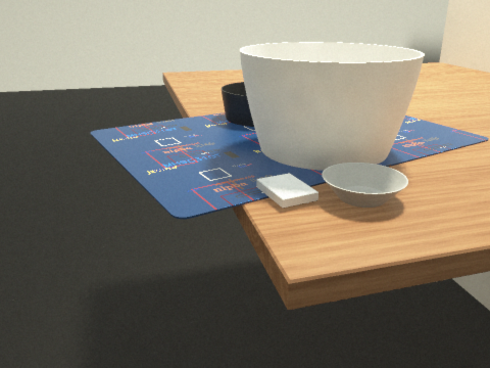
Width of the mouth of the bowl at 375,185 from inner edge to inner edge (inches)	3
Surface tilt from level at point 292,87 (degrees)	81
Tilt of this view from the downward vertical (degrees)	67
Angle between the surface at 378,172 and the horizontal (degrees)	50
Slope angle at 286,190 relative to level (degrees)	0
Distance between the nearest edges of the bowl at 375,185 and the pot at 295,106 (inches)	1
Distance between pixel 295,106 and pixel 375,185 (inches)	5
